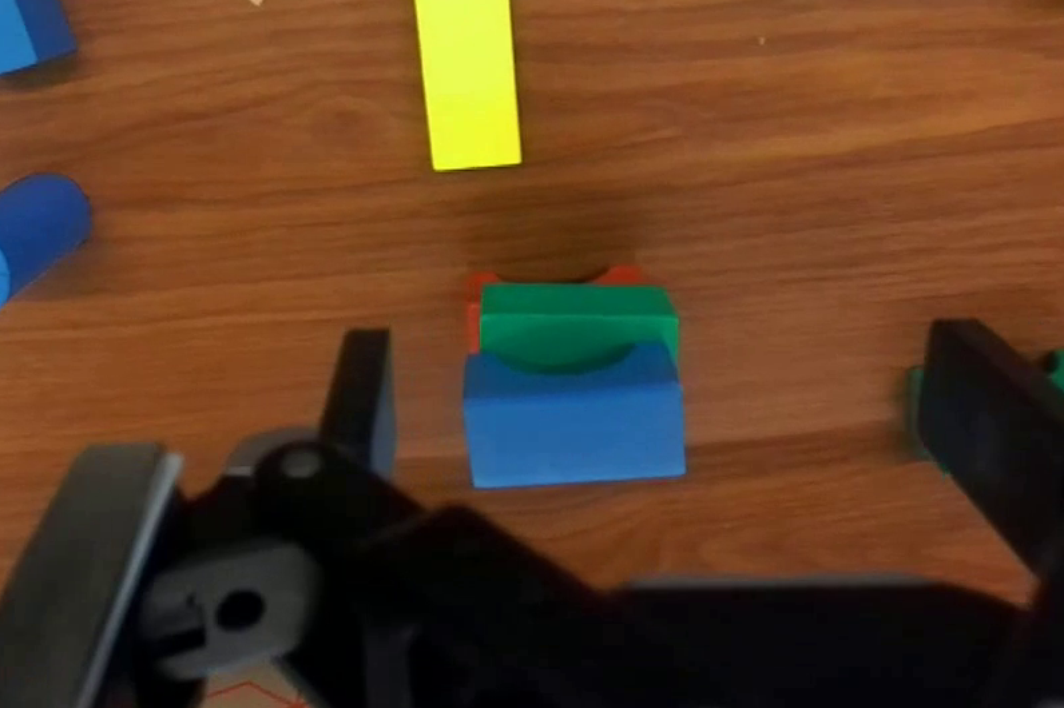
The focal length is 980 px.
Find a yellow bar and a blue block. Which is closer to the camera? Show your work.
Yellow bar: pixel (464, 22), depth ≈ 30.6 cm
Blue block: pixel (576, 420), depth ≈ 26.9 cm
Depths: 26.9 < 30.6
Closer to the camera: blue block
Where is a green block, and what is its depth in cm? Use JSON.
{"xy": [576, 313], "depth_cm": 29.8}
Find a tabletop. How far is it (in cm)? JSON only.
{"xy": [242, 128], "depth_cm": 34.0}
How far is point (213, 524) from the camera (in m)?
0.111
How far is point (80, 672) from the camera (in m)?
0.082
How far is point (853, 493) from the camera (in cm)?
38.9
